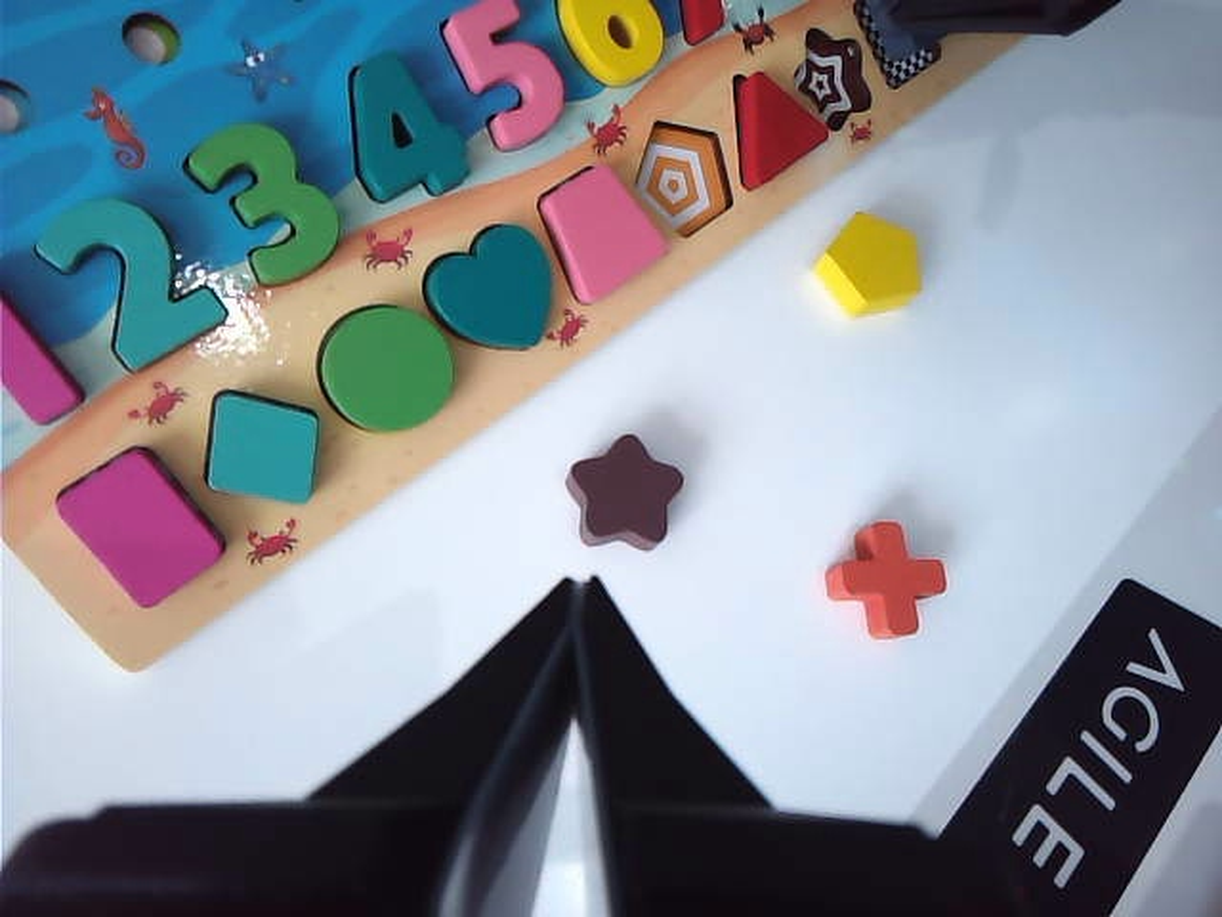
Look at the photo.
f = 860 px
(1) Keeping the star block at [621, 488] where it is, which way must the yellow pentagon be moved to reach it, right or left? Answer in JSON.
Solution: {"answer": "left"}
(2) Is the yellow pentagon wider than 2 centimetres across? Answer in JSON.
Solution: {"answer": true}
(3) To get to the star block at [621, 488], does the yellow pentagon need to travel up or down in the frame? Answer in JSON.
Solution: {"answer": "down"}
